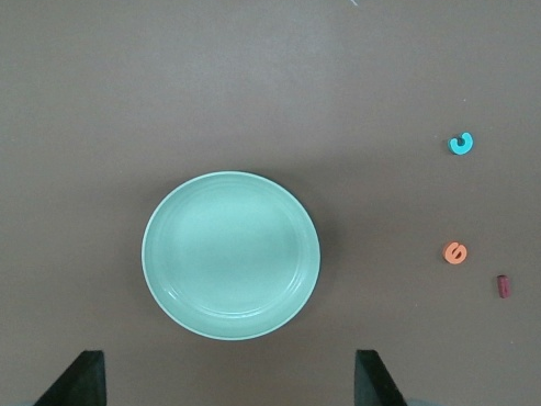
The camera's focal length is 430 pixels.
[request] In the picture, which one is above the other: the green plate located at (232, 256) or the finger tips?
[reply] The green plate located at (232, 256)
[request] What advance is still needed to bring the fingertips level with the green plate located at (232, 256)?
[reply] 0.327 meters
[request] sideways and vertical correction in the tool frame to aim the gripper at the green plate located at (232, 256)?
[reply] Left by 0.020 meters / down by 0.033 meters
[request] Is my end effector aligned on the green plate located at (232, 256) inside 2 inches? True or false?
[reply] True
